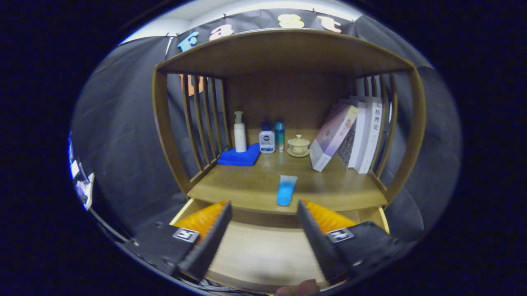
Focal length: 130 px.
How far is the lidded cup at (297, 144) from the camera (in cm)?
47.0
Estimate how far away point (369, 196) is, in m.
0.234
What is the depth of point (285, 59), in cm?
26.1
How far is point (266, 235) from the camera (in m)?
0.284
